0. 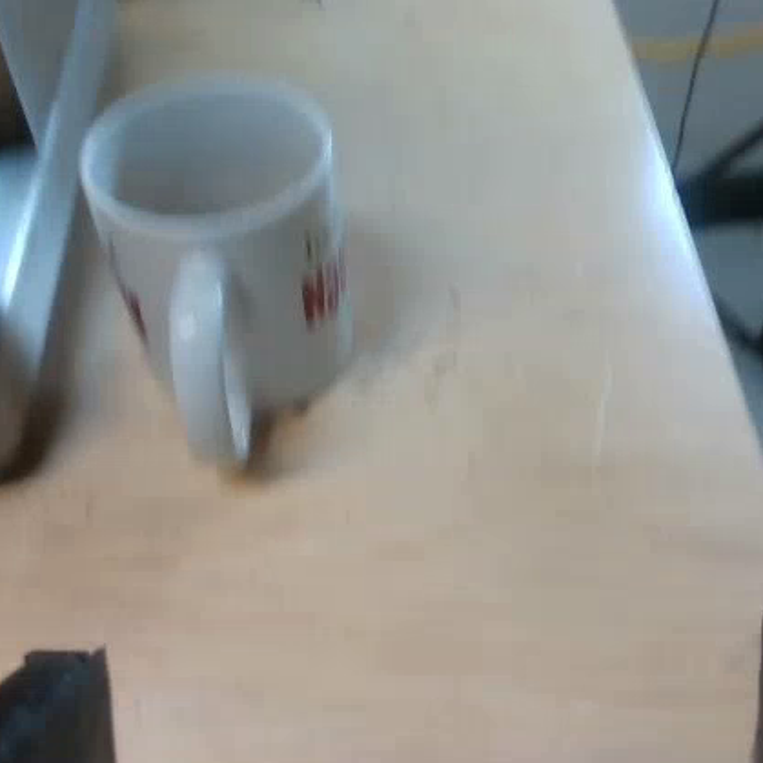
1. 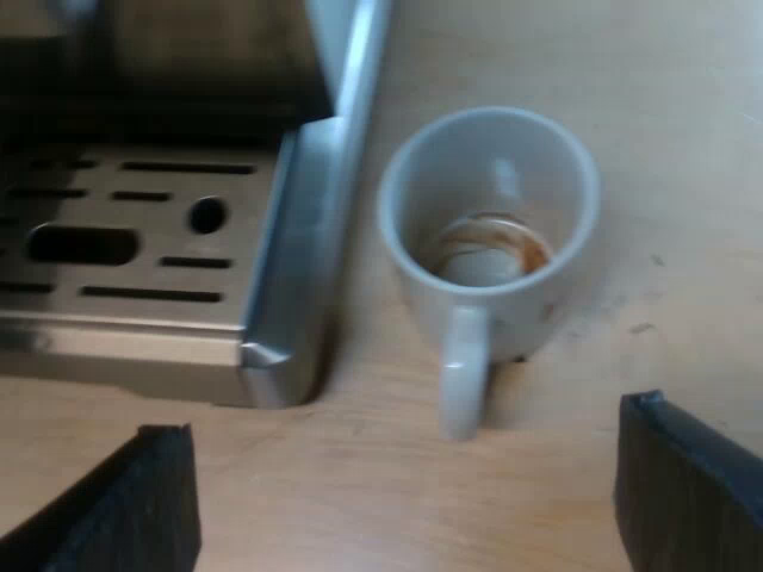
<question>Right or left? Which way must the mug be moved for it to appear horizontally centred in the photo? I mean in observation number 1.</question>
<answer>left</answer>
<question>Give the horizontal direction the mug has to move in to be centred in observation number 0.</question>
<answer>right</answer>
